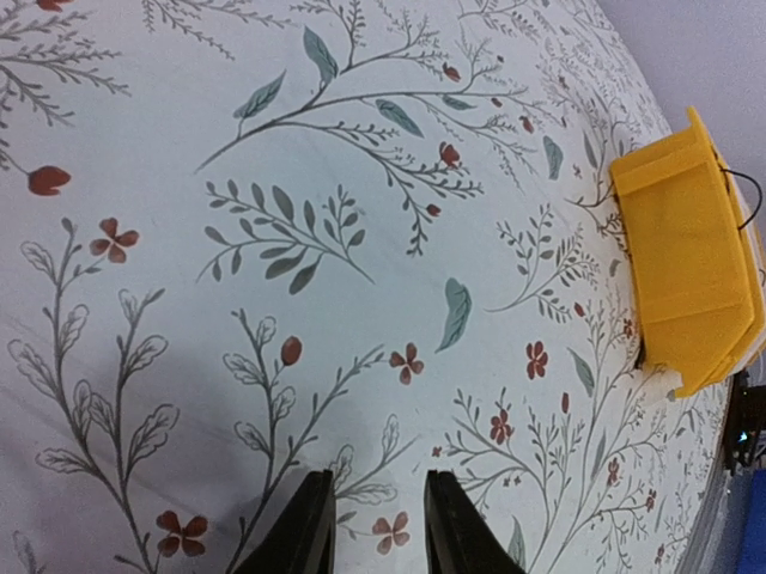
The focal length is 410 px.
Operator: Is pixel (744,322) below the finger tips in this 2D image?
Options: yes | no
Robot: no
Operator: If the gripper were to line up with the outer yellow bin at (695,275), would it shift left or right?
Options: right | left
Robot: right
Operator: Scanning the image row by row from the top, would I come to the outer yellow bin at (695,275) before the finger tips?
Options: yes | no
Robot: yes
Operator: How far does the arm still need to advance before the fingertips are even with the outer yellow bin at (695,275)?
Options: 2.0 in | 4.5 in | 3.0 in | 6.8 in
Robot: 4.5 in
